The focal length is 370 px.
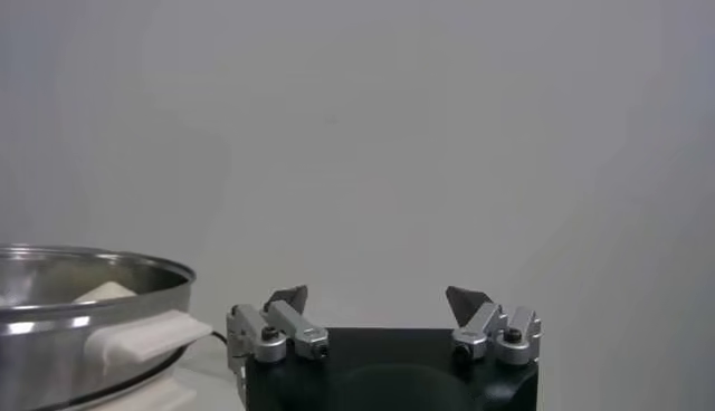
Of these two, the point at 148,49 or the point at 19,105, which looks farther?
the point at 19,105

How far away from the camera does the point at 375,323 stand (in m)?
0.56

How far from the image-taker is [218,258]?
65.3 cm

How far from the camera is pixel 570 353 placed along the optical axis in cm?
48.4

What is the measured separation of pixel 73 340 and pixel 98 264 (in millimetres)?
261

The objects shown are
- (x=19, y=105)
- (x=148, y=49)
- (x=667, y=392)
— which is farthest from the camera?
(x=19, y=105)

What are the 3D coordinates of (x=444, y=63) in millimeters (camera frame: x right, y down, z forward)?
(126, -219, 556)

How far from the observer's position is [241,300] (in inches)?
25.01

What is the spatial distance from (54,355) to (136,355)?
1.93 inches

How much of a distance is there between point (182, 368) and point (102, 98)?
1.828 feet

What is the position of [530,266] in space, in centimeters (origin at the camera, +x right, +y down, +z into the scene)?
(23.4, 8.2, 50.6)

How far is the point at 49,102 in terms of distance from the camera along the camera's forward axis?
779 mm

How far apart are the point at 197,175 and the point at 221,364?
34.0 cm

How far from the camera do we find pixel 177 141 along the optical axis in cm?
68.8

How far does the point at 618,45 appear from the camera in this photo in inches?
19.23

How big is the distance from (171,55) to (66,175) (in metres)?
0.34

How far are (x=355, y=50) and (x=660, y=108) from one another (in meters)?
0.44

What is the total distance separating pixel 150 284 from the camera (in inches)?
17.77

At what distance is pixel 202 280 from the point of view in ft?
2.17

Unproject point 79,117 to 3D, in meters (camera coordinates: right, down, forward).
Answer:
(-0.587, -0.186, 0.755)

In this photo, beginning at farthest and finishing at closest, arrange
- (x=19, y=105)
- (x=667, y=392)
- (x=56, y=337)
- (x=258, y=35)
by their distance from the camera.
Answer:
(x=19, y=105)
(x=258, y=35)
(x=667, y=392)
(x=56, y=337)

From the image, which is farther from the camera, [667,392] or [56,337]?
[667,392]

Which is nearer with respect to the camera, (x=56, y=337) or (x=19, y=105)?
(x=56, y=337)
